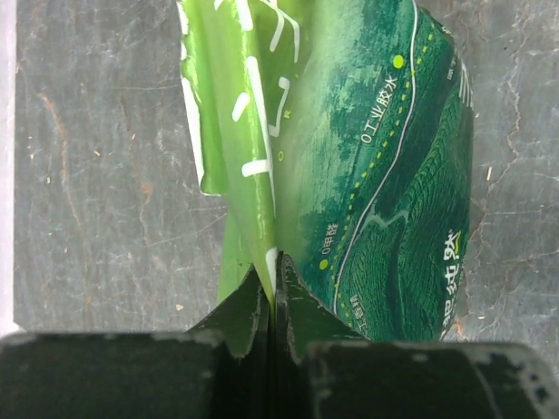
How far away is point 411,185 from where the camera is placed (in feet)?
0.591

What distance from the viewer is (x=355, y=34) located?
0.455ft

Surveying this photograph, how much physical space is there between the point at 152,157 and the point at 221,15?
1.047 ft

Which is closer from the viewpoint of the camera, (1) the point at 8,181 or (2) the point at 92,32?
(2) the point at 92,32

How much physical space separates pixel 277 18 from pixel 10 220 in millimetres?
599

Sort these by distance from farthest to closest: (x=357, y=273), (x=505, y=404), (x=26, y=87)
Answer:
(x=26, y=87)
(x=357, y=273)
(x=505, y=404)

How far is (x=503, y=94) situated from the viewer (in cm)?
24.4

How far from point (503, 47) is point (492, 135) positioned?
5.4cm

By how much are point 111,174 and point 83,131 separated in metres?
0.068

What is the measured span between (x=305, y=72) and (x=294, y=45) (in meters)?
0.010

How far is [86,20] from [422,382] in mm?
515

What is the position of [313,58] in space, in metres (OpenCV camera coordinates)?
(0.011, -0.051, 0.133)

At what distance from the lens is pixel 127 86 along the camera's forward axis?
412 millimetres

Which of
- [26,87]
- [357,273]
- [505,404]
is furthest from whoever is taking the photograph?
[26,87]

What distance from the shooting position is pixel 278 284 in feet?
0.358

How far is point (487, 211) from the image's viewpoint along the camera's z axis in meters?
0.255

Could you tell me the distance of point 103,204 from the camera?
1.484 feet

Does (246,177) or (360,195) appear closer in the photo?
(246,177)

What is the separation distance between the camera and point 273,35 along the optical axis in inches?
4.42

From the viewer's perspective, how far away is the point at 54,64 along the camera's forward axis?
473 millimetres

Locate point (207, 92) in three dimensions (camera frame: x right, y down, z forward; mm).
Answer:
(-22, -36, 119)

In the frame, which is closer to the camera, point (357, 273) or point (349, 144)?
point (349, 144)

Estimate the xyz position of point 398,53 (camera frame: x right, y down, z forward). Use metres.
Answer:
(0.045, -0.059, 0.148)
